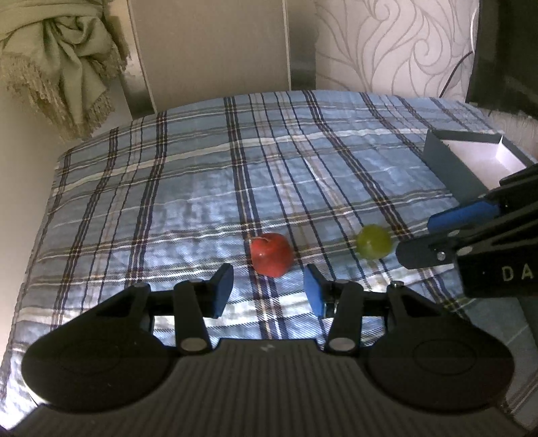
The way the blue plaid cloth at (202, 188) must go, vertically in the frame, to land at the red fruit at (271, 254) is down.
the location of the blue plaid cloth at (202, 188) relative to the green fruit at (374, 241), in camera left/right, up/down, forward/back: 0.15 m to the left, 0.05 m up and 0.09 m forward
The green fruit at (374, 241), as compared with the red fruit at (271, 254), is found further to the right in the image.
Along the camera's depth axis, the blue plaid cloth at (202, 188) relative to the red fruit at (271, 254) is farther.
